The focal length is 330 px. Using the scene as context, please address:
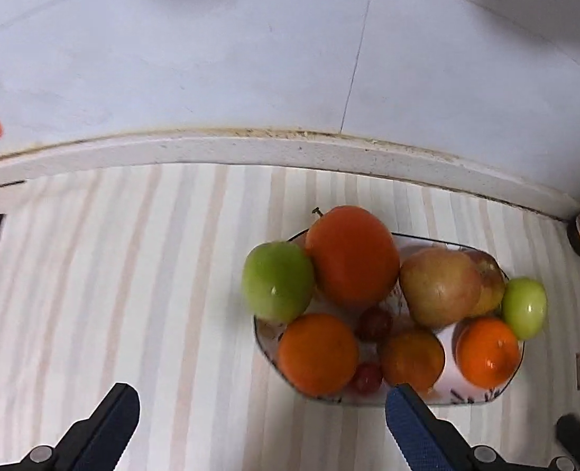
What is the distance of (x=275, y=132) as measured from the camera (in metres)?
0.339

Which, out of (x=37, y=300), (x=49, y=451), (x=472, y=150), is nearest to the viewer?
(x=49, y=451)

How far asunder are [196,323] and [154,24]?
0.896 ft

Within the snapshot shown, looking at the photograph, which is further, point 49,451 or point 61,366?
point 61,366

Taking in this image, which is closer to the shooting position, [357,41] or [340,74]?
[357,41]

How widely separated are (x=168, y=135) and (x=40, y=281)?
8.65 inches

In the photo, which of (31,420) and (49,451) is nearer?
(49,451)

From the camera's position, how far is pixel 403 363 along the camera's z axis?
0.722 ft

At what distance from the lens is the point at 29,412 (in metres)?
0.214

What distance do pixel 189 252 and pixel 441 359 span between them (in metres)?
0.251

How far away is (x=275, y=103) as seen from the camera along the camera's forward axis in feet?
1.010

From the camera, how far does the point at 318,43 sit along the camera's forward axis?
244mm

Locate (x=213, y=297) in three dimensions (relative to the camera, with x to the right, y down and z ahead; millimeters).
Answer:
(-70, 57, 291)

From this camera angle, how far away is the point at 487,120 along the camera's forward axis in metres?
0.288

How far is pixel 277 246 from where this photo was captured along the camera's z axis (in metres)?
0.239

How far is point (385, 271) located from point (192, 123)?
249mm

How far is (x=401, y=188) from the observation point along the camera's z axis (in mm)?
368

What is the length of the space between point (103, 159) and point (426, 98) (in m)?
0.370

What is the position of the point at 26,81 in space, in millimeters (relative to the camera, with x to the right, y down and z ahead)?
(-271, -186, 235)

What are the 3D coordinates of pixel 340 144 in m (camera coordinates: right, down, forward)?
(0.055, -0.100, 0.339)

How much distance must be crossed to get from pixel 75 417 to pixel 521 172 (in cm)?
58.2

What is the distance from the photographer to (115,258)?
303 mm

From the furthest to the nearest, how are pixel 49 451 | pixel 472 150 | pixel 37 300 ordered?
pixel 472 150
pixel 37 300
pixel 49 451
